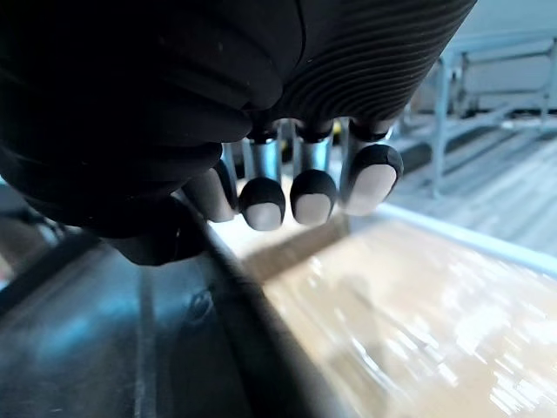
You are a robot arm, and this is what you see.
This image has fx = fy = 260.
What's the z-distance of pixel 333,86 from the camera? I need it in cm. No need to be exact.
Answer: 8 centimetres
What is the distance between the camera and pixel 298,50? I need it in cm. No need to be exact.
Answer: 6 centimetres
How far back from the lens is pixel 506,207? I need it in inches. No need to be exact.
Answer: 40 inches
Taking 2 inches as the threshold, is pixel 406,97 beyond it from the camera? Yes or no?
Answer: yes
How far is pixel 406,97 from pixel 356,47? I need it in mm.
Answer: 32 millimetres
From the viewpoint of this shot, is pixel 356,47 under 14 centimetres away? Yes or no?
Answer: yes
